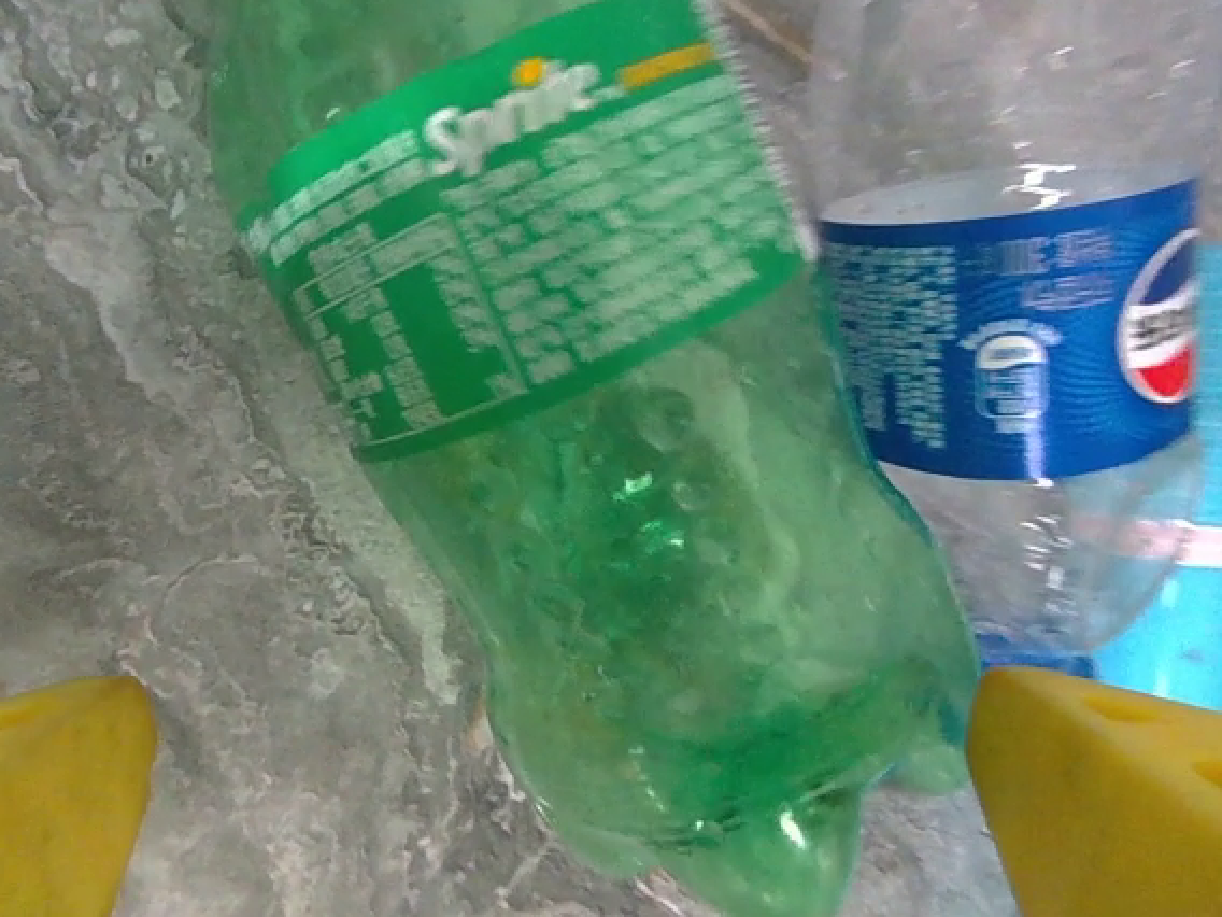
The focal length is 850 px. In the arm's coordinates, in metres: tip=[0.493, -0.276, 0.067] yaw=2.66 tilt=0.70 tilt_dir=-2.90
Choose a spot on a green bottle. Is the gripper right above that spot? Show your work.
Green bottle: at (502, 186)
Spot straight below the gripper: (555, 719)
Gap right in the image ≈ -0.013 m
Gap up in the image ≈ 0.054 m
Image right, in the arm's axes = (cos(yaw), sin(yaw)) = (cos(2.66), sin(2.66)) = (-0.886, 0.463)
Image up, in the arm's axes = (-sin(yaw), cos(yaw)) = (-0.463, -0.886)
Move = gap right × image right + gap up × image up = -0.013 × (-0.886, 0.463) + 0.054 × (-0.463, -0.886) = (-0.013, -0.054) m
Goal = tip + move = (0.493, -0.276) + (-0.013, -0.054) = (0.480, -0.330) m
Length of the move = √((-0.013)² + (-0.054)²) = 0.056 m
Lined up (within 0.02 m)? 0.056 ≥ 0.02, so no
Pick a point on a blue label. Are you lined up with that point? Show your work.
Blue label: at (1018, 345)
Spot straight below the gripper: (555, 719)
Gap right in the image ≈ 0.075 m
Gap up in the image ≈ 0.042 m
Image right, in the arm's axes = (cos(yaw), sin(yaw)) = (cos(2.66), sin(2.66)) = (-0.886, 0.463)
Image up, in the arm's axes = (-sin(yaw), cos(yaw)) = (-0.463, -0.886)
Move = gap right × image right + gap up × image up = 0.075 × (-0.886, 0.463) + 0.042 × (-0.463, -0.886) = (-0.086, -0.002) m
Goal = tip + move = (0.493, -0.276) + (-0.086, -0.002) = (0.407, -0.278) m
Length of the move = √((-0.086)² + (-0.002)²) = 0.086 m
Lined up (within 0.02 m)? 0.086 ≥ 0.02, so no
